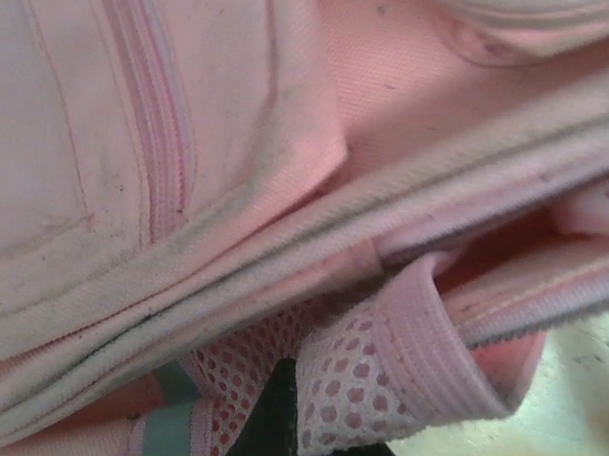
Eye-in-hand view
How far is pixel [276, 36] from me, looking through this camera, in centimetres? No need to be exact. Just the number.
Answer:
15
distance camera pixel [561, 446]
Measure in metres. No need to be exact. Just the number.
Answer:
0.16
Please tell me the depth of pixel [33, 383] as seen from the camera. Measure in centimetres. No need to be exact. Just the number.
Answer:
15
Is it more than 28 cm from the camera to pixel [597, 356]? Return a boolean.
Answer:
false
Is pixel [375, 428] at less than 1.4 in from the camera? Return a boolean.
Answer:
false
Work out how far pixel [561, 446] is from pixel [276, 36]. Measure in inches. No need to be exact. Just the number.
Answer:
7
